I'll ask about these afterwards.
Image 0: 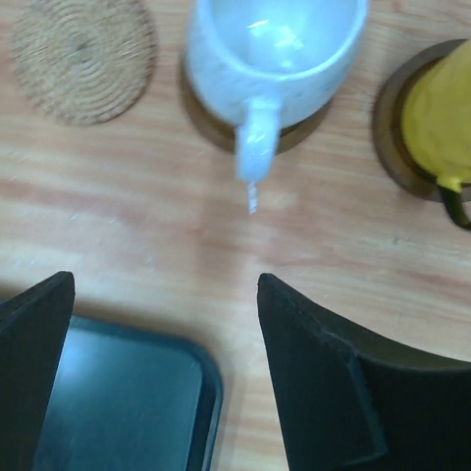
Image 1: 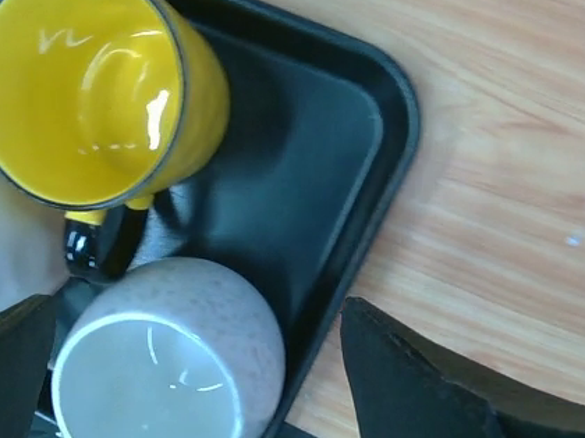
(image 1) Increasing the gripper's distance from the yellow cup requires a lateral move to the right.
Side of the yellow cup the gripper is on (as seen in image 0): left
